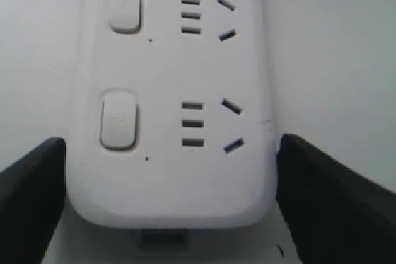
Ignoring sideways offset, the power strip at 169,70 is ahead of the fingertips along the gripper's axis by 1.7 centimetres.
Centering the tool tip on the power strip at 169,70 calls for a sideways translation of 0.1 centimetres to the left.
